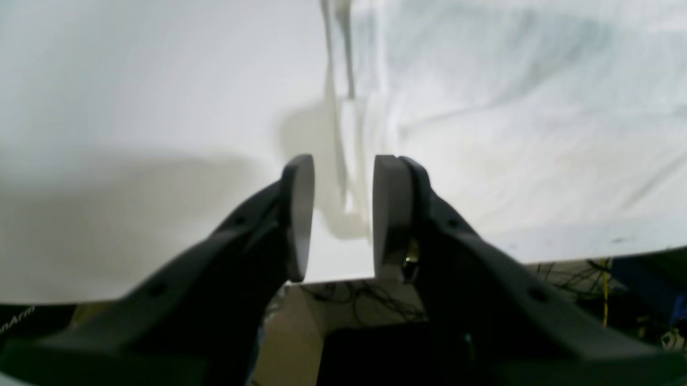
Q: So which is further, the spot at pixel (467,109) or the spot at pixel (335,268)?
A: spot at pixel (335,268)
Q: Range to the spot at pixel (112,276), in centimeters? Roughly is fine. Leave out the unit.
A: 23
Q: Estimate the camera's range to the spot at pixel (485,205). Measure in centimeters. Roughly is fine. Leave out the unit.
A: 17
